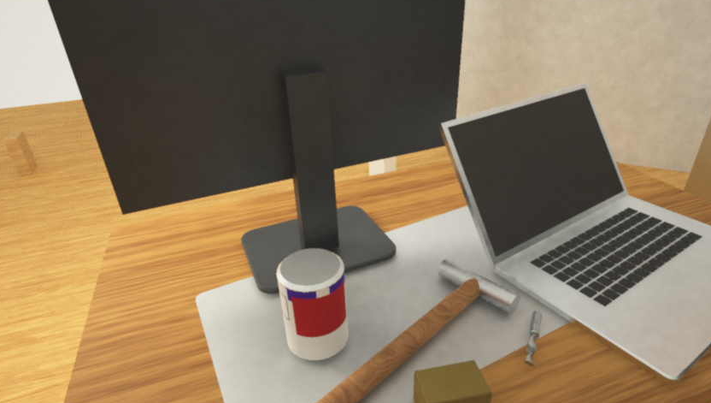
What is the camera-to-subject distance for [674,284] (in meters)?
0.564

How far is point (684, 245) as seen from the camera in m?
0.635

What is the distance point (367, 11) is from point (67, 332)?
1548 millimetres

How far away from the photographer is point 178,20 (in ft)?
1.559

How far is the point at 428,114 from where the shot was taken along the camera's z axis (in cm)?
66.3

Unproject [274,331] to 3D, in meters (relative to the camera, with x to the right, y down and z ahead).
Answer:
(-0.101, 0.162, 0.535)

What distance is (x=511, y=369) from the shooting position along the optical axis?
0.473m

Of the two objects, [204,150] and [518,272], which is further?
[518,272]

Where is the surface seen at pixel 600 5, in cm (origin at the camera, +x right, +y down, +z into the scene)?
(127.7, -102.1, 222.4)

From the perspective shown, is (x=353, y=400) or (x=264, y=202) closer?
(x=353, y=400)

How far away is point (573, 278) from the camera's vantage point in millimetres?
582

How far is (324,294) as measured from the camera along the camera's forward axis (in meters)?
0.446

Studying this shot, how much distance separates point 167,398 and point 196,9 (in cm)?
42.5

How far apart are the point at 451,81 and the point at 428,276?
297 millimetres

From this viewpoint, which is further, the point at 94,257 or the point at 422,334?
the point at 94,257

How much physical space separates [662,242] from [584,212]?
116mm

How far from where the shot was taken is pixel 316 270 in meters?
0.461

